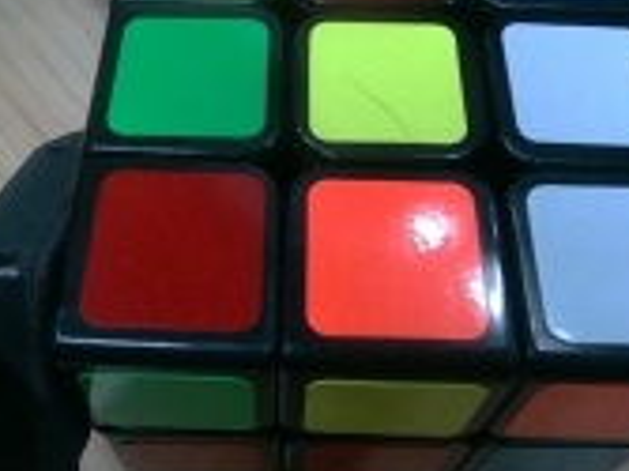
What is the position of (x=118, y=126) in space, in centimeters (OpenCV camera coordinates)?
(-1.8, -1.0, 7.4)

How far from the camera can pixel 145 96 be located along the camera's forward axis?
7.5 cm

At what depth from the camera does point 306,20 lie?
3.16 inches

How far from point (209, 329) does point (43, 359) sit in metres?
0.01

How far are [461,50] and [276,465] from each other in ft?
0.15

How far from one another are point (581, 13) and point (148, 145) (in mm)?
45

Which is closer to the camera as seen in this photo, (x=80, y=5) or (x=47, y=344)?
(x=47, y=344)

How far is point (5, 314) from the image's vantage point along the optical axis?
6.7cm

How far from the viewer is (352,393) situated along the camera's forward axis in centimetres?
6.9

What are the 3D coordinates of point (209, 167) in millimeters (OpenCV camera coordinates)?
(-9, -6, 72)

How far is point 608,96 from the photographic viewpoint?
7.7cm

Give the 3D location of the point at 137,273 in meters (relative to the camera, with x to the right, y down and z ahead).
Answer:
(-0.015, 0.003, 0.067)

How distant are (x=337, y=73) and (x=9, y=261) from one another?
0.112 ft

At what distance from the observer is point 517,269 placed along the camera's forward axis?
0.226 ft

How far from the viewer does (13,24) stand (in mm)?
176

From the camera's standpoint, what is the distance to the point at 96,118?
0.07 m

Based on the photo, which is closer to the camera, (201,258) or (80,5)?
(201,258)

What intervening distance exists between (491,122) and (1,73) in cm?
12.7

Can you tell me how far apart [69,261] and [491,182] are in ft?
0.12

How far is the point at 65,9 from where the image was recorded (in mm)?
180
